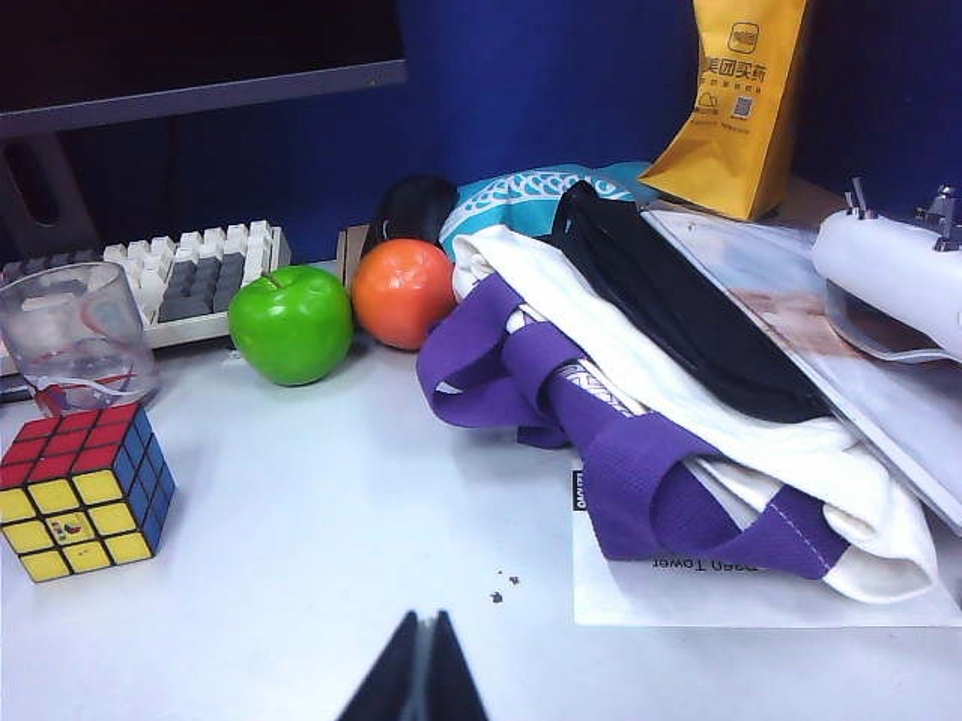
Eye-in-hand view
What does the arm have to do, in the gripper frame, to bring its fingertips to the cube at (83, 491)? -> left by 177 mm, down by 131 mm, forward by 166 mm
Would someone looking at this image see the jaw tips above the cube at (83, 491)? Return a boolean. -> false
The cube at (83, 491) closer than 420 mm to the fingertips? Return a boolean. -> true
